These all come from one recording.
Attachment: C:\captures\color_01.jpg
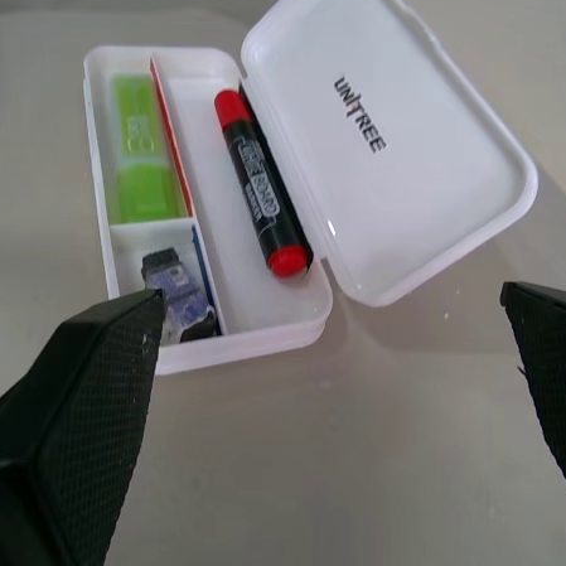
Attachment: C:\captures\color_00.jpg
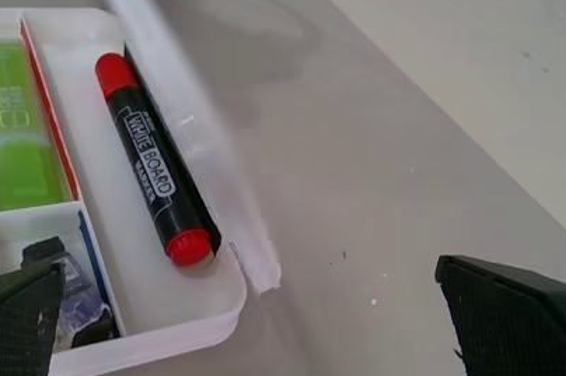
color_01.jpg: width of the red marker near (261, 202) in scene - 2 cm.
